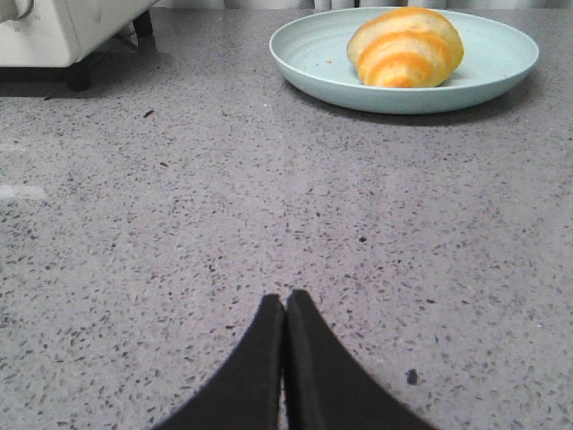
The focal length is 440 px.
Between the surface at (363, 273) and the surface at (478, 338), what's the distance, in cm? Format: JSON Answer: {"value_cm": 4.9}
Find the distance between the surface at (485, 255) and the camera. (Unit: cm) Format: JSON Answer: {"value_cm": 19.4}
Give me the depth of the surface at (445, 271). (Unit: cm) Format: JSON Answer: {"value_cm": 18.7}
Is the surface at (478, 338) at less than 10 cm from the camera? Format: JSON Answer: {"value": false}
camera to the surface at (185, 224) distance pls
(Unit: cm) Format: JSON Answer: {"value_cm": 21.7}
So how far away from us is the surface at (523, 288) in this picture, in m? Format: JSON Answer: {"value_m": 0.179}
